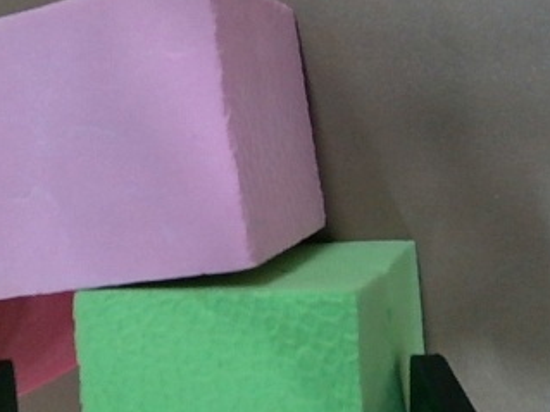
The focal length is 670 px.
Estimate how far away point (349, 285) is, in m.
0.118
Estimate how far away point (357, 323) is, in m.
0.114
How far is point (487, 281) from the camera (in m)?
0.161
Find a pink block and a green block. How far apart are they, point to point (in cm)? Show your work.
Pink block: pixel (138, 130), depth ≈ 12.4 cm
Green block: pixel (245, 393), depth ≈ 11.9 cm
Gap across the image ≈ 5.1 cm
Depth gap = 12.4 - 11.9 = 0.5 cm
Distance = √(gap across the image² + depth gap²) = √(5.1² + 0.5²) = 5.1 cm
